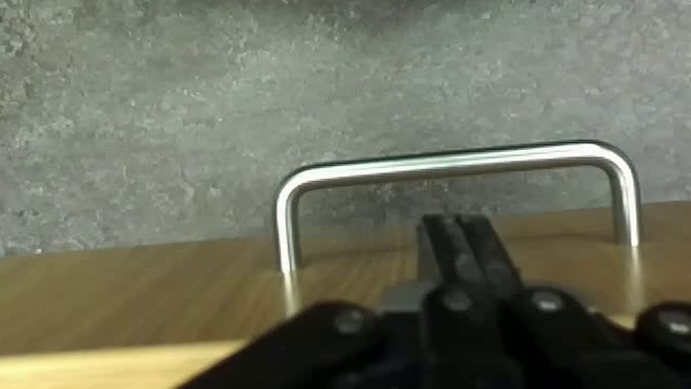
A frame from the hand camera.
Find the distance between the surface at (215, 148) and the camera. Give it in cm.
101.8

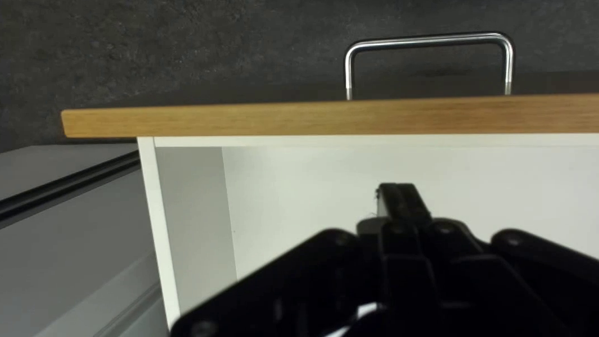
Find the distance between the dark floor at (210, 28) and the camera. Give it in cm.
113.0

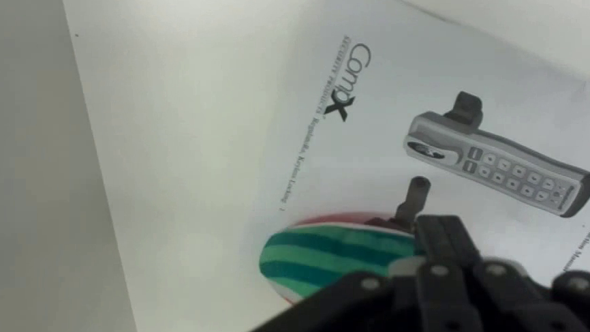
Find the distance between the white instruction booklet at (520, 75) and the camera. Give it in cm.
22.2

